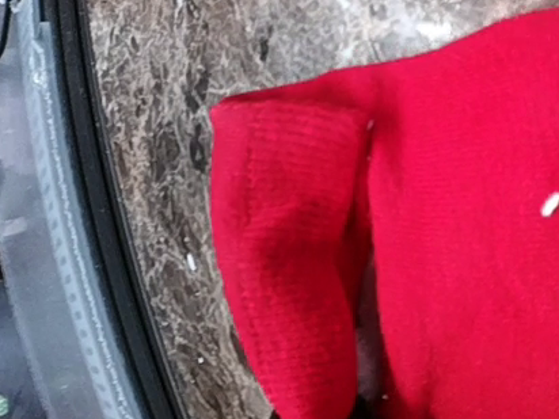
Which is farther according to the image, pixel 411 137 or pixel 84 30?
pixel 84 30

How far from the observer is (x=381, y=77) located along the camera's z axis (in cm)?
7.1

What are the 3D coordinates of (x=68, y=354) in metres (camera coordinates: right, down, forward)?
(-0.155, 0.102, 0.302)

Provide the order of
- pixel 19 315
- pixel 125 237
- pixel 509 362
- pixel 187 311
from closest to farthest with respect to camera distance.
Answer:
1. pixel 509 362
2. pixel 187 311
3. pixel 125 237
4. pixel 19 315

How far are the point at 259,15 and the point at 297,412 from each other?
80 millimetres

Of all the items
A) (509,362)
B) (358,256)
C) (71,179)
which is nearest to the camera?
(509,362)

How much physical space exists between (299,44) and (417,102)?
0.03 metres

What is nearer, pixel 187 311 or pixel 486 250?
pixel 486 250

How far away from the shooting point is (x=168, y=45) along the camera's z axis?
128 millimetres

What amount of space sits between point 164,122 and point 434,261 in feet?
0.32

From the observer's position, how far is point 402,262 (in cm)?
7.1

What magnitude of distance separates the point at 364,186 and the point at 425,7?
0.03 metres

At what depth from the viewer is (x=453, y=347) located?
65 mm

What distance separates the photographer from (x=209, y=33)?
0.11 metres

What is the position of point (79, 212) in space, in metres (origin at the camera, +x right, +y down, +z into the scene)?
(-0.099, 0.000, 0.216)

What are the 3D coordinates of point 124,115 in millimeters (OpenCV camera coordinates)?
(-55, -34, 158)

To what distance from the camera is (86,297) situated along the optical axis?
0.742ft

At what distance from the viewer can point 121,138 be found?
0.537 feet

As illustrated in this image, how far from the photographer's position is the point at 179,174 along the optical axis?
0.13m

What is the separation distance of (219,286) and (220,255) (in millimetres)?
51

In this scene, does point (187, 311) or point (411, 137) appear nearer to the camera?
point (411, 137)

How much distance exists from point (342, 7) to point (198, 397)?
132 mm

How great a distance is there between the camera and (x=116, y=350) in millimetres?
212
